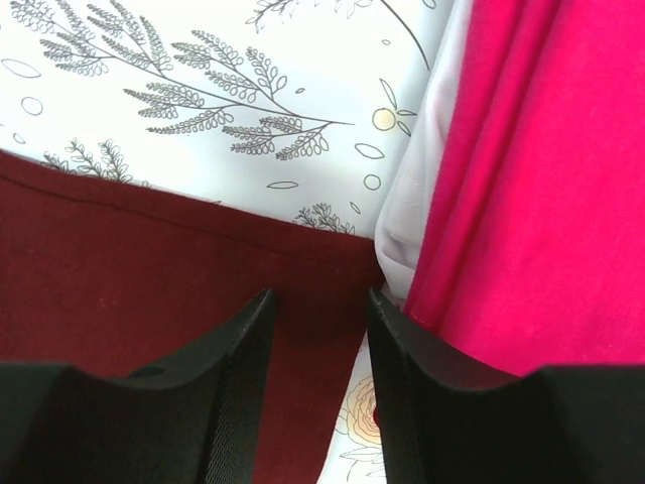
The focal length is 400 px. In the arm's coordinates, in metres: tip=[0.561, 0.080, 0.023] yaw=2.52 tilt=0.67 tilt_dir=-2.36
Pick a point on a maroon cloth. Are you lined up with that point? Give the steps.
Maroon cloth: at (117, 272)
Going straight down, the gripper lands at: (318, 294)
Error right in the picture ≈ -0.073 m
Error up in the picture ≈ 0.011 m
Picture right, in the arm's axes = (cos(yaw), sin(yaw)) = (cos(2.52), sin(2.52)) = (-0.813, 0.582)
Picture up, in the arm's axes = (-sin(yaw), cos(yaw)) = (-0.582, -0.813)
Move = error right × picture right + error up × picture up = -0.073 × (-0.813, 0.582) + 0.011 × (-0.582, -0.813) = (0.053, -0.051) m
Target = tip + move = (0.561, 0.080) + (0.053, -0.051) = (0.614, 0.029) m
Length of the move = √(0.053² + (-0.051)²) = 0.074 m
Lined up (within 0.02 m)? 0.074 ≥ 0.02, so no
